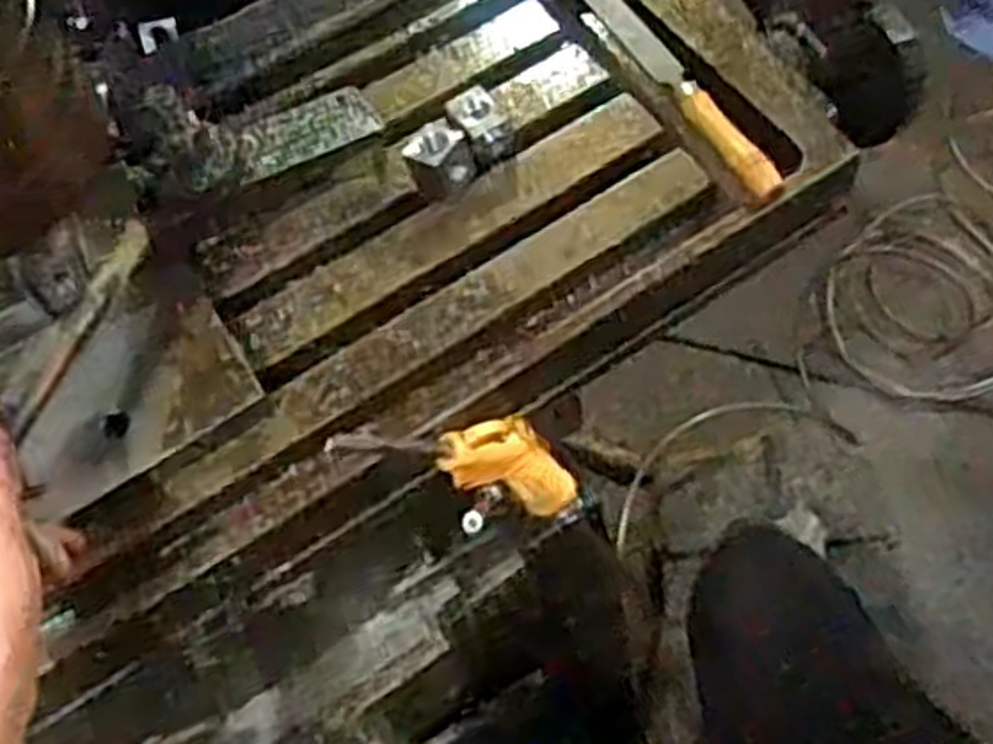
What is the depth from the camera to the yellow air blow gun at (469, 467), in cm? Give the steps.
Edge pixels: (339, 433), (571, 510)
True span across the line of sight ≈ 12.4 cm
Span in pixels = √((571 − 339)² + (510 − 433)²) = 244 px
Focal length ≈ 1100 px
Depth = focal length × true span ÷ span in pixels = 1100 × 12.4 ÷ 244 = 55.9 cm
